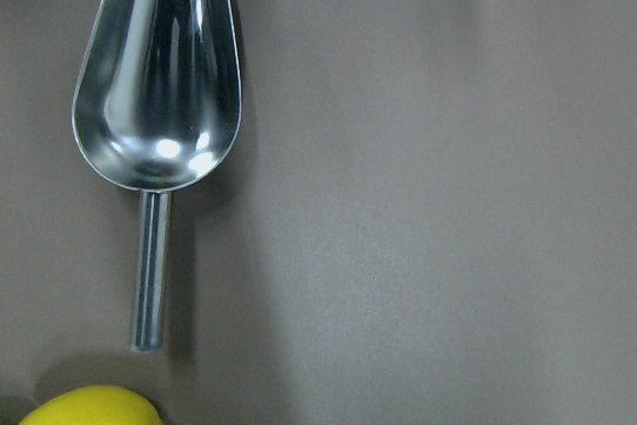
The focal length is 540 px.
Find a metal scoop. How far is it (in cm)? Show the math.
Position in the image: (156, 107)
Edges: (73, 128), (213, 169)
Span in pixels = sqrt((213 - 73)^2 + (169 - 128)^2) = 146 px
Physical span ≈ 8.3 cm
Distance = focal length * physical span / span in pixels = 540 * 8.3 / 146 = 30.7 cm
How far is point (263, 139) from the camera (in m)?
0.367
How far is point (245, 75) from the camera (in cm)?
36.3
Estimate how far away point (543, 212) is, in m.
0.386
